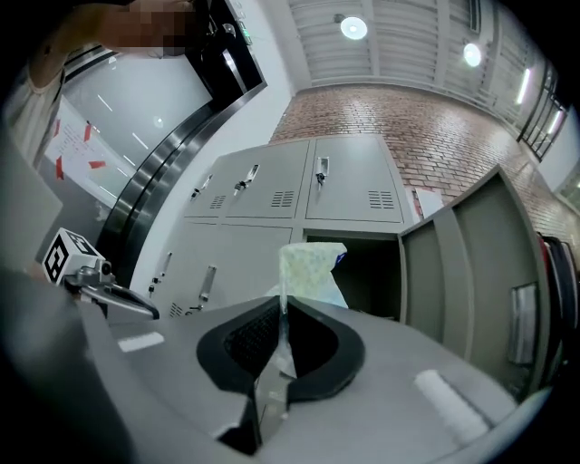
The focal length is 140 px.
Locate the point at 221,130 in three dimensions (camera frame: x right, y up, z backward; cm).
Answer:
(-46.0, 66.8, -73.6)

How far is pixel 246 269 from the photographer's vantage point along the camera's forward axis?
348 millimetres

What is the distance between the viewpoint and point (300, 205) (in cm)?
39.6

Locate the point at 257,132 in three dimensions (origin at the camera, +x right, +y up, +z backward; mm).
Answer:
(-316, 940, -1140)

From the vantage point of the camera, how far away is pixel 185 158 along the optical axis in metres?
0.543

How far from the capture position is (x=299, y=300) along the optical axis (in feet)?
0.312

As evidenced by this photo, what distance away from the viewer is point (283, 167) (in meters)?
0.499

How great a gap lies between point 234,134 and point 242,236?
35.66 inches

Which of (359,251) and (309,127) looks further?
(309,127)

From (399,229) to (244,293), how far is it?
0.417 meters

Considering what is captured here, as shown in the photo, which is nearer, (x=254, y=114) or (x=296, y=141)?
(x=296, y=141)

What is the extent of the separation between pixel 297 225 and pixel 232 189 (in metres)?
0.332

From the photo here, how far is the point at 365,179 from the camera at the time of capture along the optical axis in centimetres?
37.5

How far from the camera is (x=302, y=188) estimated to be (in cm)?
42.3

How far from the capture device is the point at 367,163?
401mm

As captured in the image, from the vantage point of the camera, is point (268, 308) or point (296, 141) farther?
point (296, 141)

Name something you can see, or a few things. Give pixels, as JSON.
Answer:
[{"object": "bag", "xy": [312, 269]}]

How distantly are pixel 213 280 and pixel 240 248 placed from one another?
126 mm
